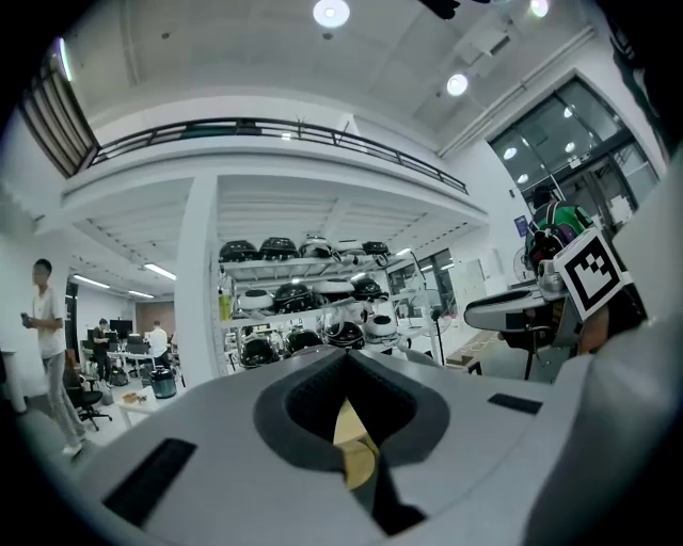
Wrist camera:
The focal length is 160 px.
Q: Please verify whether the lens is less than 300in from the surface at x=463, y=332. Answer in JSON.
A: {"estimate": true}
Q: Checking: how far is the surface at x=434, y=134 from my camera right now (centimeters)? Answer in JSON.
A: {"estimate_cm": 365.5}
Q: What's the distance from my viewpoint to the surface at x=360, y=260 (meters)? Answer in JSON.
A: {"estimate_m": 1.405}
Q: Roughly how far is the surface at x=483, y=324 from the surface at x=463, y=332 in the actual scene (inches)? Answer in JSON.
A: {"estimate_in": 183.8}
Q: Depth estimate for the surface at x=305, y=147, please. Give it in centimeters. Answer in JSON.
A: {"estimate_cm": 137.2}
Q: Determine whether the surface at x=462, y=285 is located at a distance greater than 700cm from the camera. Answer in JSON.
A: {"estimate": false}
